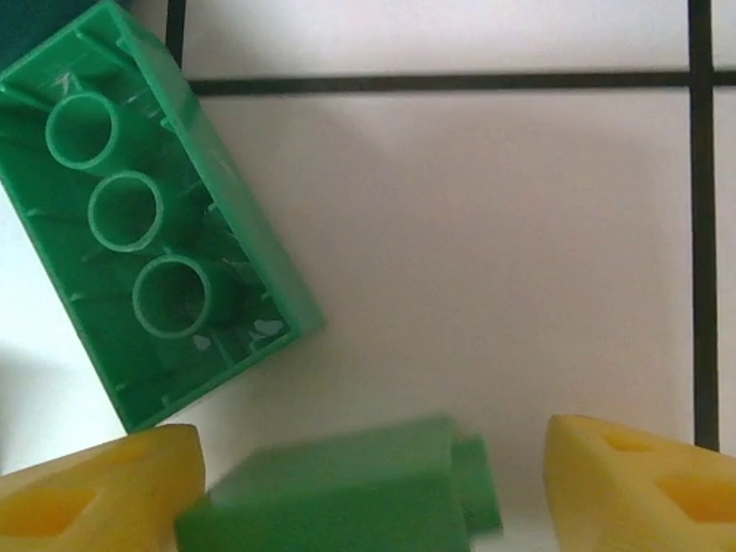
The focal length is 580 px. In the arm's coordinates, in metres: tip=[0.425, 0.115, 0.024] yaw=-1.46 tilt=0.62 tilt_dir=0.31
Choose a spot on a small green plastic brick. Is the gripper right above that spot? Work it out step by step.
Small green plastic brick: pixel (331, 517)
Going straight down, the gripper lands at: (370, 450)
Error right in the picture ≈ -0.003 m
Error up in the picture ≈ -0.005 m
Picture right, in the arm's axes = (cos(yaw), sin(yaw)) = (cos(-1.46), sin(-1.46)) = (0.111, -0.994)
Picture up, in the arm's axes = (-sin(yaw), cos(yaw)) = (0.994, 0.111)
Move = error right × picture right + error up × picture up = -0.003 × (0.111, -0.994) + (-0.005) × (0.994, 0.111) = (-0.005, 0.002) m
Target = tip + move = (0.425, 0.115) + (-0.005, 0.002) = (0.420, 0.117) m
Distance to move = √((-0.005)² + 0.002²) = 0.005 m
Lined up (within 0.02 m)? 0.005 < 0.02, so yes
